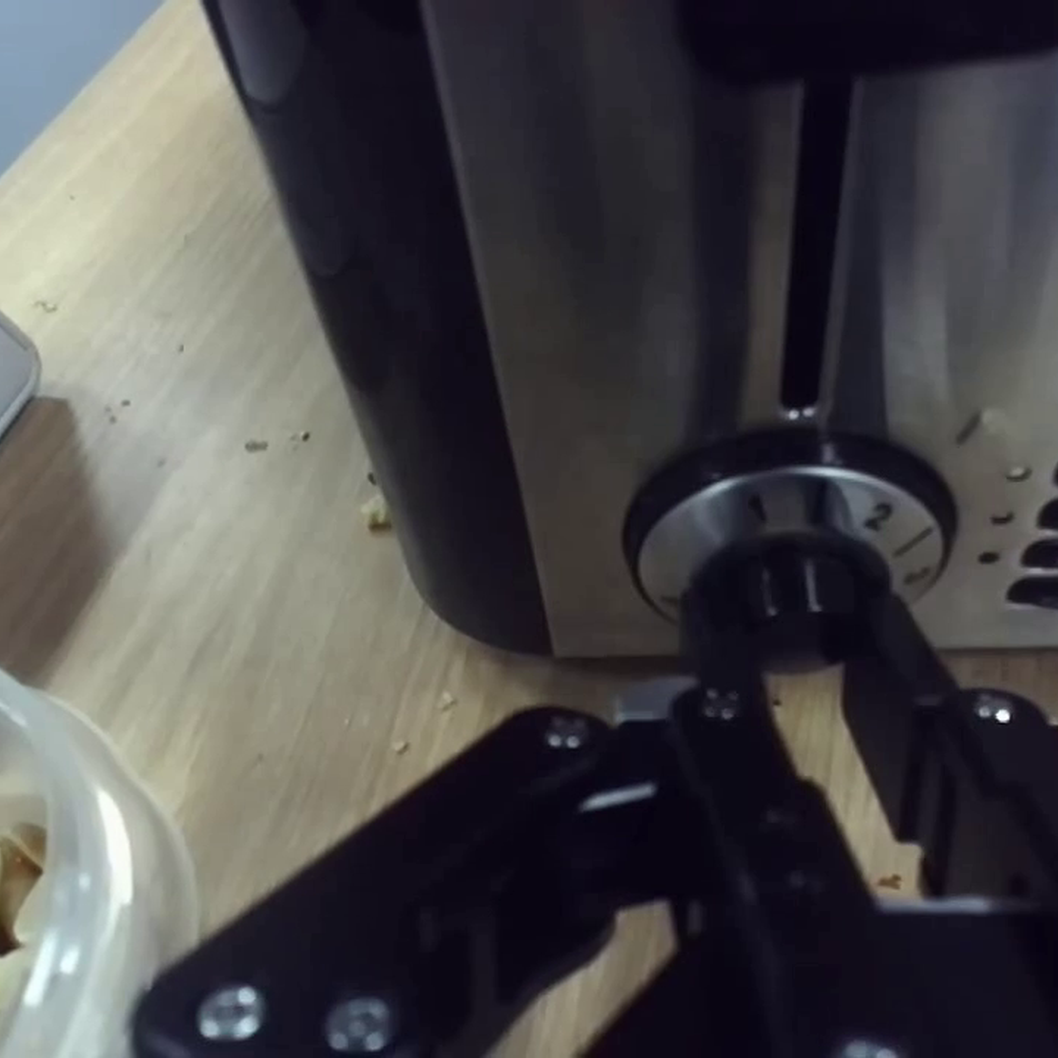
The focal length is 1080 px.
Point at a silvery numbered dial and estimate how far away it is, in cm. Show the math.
Pixel: (681, 535)
Edge pixels: (623, 528), (953, 501)
Apparent span = sqrt((953 - 623)^2 + (528 - 501)^2) = 331 px
Actual span: about 4.8 cm
Depth = focal length * actual span / apparent span = 1080 * 4.8 / 331 = 15.7 cm
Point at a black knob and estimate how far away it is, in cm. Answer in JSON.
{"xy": [797, 578], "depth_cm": 15.3}
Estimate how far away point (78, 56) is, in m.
1.15
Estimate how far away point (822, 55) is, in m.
0.10
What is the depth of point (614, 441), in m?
0.15
